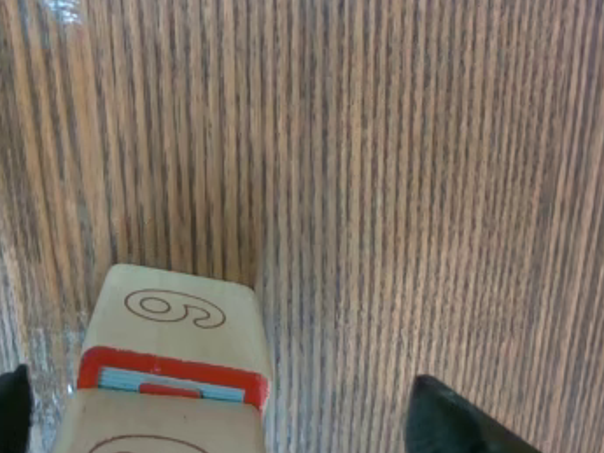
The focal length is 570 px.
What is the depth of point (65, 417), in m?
0.08
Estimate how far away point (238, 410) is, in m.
0.08
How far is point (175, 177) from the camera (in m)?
0.11
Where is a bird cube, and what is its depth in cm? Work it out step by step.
Pixel: (175, 341)
Endpoints: (90, 324), (267, 346)
Size in pixels = √((267 − 90)² + (346 − 324)²) = 178 px
True size ≈ 2.9 cm
Distance from the camera = focal length × true size ÷ size in pixels = 570 × 2.9 ÷ 178 = 9.3 cm
